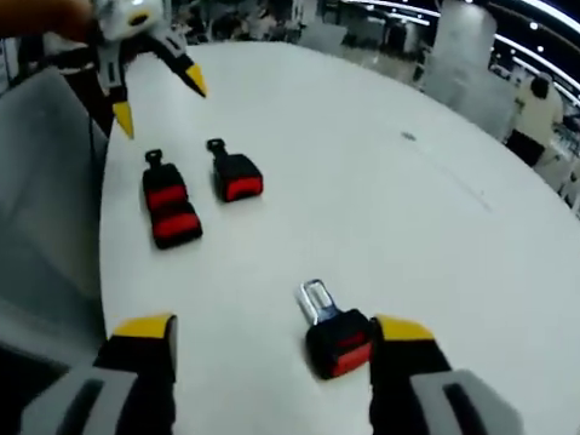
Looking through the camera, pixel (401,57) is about 168.9 inches away.
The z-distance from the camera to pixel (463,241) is 12.1 inches.
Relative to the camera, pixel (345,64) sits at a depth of 45.6 inches.
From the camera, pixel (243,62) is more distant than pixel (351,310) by 28.2 inches.
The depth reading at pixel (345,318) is 7.5 inches.
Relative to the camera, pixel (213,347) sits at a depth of 7.2 inches.
